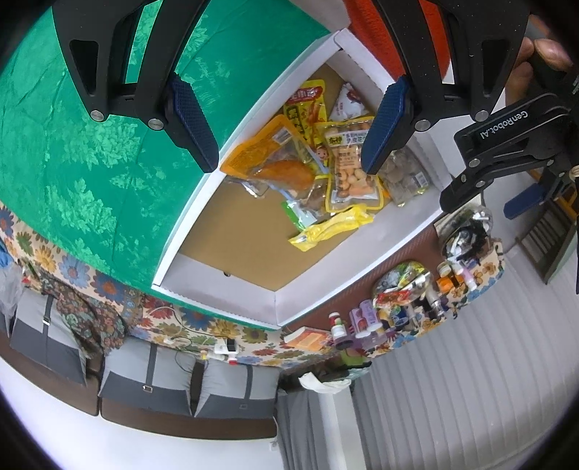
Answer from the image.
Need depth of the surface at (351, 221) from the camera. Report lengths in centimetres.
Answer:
~41.5 cm
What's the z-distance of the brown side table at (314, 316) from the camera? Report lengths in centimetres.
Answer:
~89.6 cm
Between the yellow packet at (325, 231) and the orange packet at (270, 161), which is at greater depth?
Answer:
the yellow packet
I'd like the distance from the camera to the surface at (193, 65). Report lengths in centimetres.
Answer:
~21.7 cm
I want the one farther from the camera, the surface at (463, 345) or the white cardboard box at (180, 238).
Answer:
the surface at (463, 345)
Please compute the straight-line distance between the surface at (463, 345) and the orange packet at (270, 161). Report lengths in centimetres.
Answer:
~285.3 cm
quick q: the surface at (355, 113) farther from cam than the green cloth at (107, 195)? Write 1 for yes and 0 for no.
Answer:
0
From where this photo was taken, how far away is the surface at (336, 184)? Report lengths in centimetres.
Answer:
~33.7 cm
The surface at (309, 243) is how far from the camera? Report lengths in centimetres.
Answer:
~46.1 cm
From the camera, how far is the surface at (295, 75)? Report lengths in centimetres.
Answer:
~16.9 cm
